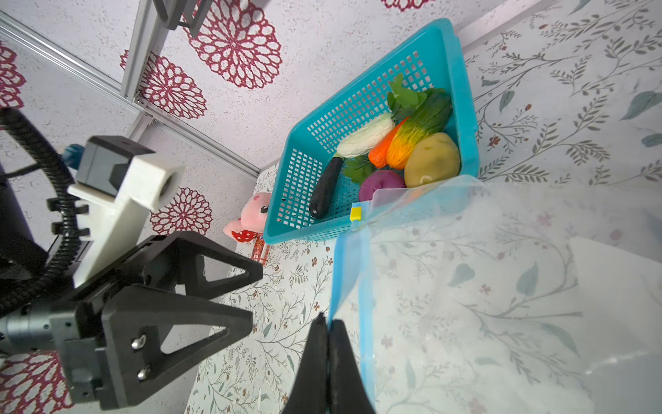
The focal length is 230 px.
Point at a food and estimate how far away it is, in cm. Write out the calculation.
Position in the image: (355, 145)
Edge pixels: (339, 156), (393, 121)
Size in pixels = sqrt((393 - 339)^2 + (156 - 121)^2) = 64 px
True size: about 12.0 cm
Depth = focal length * true size / size in pixels = 230 * 12.0 / 64 = 43.1 cm
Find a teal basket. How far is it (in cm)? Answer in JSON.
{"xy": [428, 58], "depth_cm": 33.9}
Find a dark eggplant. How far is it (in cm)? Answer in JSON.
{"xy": [322, 193], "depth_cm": 47.0}
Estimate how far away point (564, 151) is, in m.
0.248
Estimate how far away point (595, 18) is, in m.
0.277
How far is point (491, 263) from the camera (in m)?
0.253
